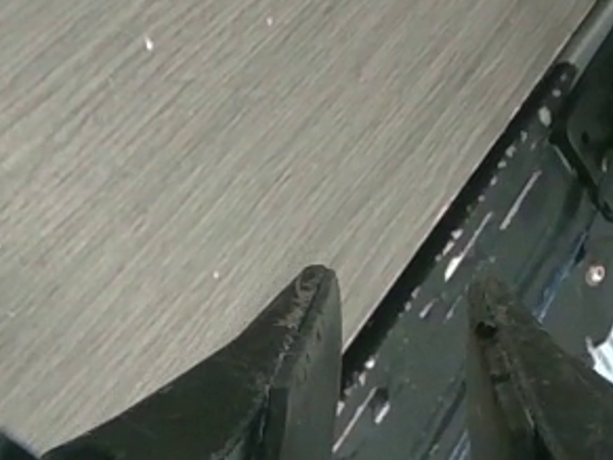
Q1. Compare the point at column 595, row 307 with the point at column 189, row 49: which one is closer to the camera?
A1. point at column 189, row 49

Q2. Give the depth of the point at column 509, row 343 relative to the camera. Use metres. Leave out the unit.
A2. 0.103

Q3. Distance of the point at column 74, row 322 from the lens in metres? Leave out the unit.
A3. 0.277

Q4. Compare the point at column 330, row 80 with the point at column 574, row 148: which one is closer to the camera?
A4. point at column 330, row 80

Q5. What's the distance from my viewpoint to the point at column 485, row 269 in metres? Leave out the unit.
A5. 0.383

